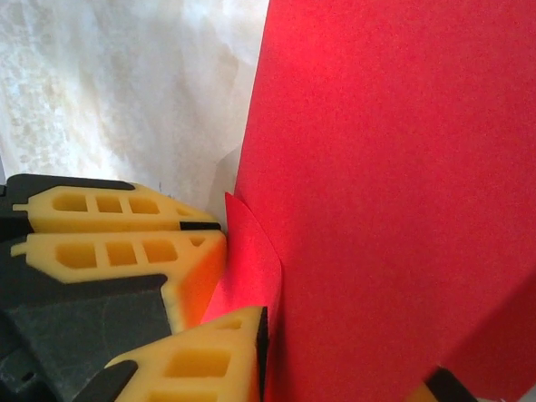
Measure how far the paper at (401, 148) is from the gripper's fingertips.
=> about 5.4 cm
